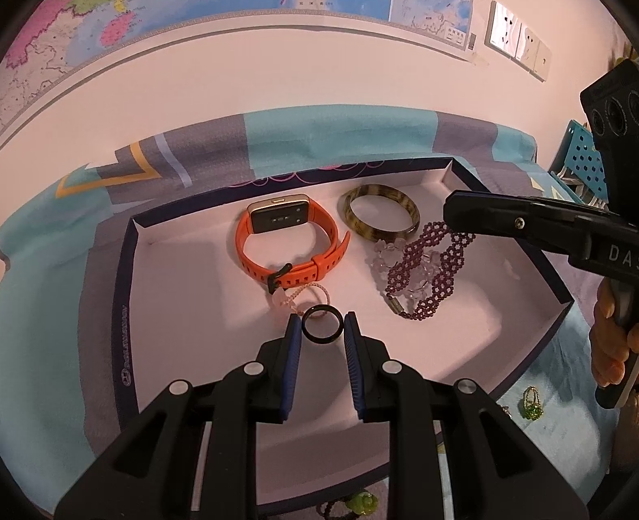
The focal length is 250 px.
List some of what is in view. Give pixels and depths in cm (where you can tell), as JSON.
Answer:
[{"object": "brown bangle", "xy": [381, 217]}, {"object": "small pink ring", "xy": [308, 296]}, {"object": "green ring", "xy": [532, 404]}, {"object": "thin black ring", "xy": [321, 329]}, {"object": "purple bead bracelet", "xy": [424, 271]}, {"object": "orange watch", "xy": [288, 247], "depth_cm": 16.8}]

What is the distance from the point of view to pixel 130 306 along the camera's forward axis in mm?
115

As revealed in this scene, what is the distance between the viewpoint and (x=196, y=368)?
11.4 centimetres

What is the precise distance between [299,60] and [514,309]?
0.298 m

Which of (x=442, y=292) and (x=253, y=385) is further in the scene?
(x=442, y=292)

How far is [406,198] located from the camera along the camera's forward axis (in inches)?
7.75

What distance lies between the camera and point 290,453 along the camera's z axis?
9.4cm

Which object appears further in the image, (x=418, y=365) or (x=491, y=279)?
(x=491, y=279)

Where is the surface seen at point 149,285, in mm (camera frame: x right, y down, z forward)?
(-115, 17, 139)

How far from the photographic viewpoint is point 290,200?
0.535 feet

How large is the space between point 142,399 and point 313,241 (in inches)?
5.75

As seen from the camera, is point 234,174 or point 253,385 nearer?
point 253,385

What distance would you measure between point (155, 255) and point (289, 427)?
144 mm

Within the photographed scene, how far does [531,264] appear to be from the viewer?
0.517ft

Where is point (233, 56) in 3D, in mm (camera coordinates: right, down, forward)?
(-82, -191, 166)

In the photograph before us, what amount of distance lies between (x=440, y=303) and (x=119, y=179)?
1.037ft

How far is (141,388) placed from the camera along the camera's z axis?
9.1 cm

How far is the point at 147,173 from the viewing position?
202mm
